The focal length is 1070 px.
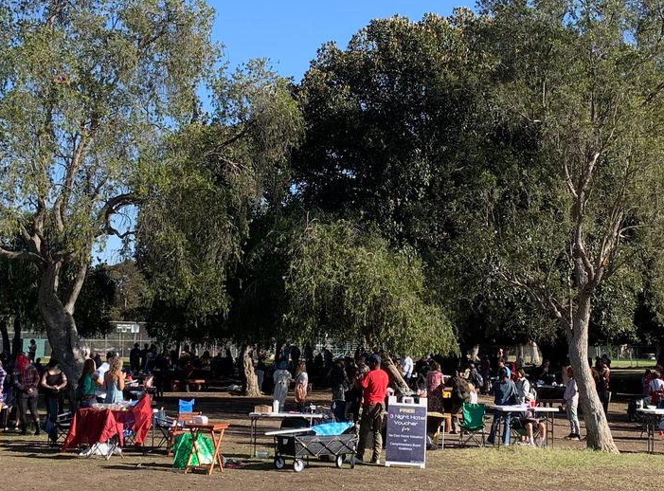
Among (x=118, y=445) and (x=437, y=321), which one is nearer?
(x=118, y=445)

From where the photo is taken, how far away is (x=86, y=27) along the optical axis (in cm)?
2272

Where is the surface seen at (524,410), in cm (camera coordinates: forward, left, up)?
(1924, -334, -288)

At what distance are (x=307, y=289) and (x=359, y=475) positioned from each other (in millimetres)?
10384

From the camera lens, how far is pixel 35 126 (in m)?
21.3

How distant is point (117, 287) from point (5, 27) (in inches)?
686

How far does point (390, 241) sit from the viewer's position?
96.4 feet

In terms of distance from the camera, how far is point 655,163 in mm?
19237

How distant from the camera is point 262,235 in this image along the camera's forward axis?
1159 inches

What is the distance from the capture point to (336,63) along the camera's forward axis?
3651 cm

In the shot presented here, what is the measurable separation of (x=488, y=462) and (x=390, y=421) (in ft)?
6.39

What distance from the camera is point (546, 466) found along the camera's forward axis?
16.5 meters

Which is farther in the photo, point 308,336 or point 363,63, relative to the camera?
point 363,63

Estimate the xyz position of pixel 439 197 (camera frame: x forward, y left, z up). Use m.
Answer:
(23.85, -2.37, 1.07)

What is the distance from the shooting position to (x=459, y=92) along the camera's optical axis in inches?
960

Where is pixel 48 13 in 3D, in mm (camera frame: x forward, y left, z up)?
(23347, 6348, 5193)

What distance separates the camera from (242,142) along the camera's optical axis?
2602 cm

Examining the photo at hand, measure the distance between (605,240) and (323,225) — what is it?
8.66 m

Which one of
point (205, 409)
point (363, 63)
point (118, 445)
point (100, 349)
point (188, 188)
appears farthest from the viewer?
point (100, 349)

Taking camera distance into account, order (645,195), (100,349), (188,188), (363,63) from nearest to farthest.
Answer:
(645,195)
(188,188)
(363,63)
(100,349)

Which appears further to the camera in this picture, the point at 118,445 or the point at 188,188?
the point at 188,188

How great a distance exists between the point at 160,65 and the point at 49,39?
2691mm

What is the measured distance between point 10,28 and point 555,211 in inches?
479
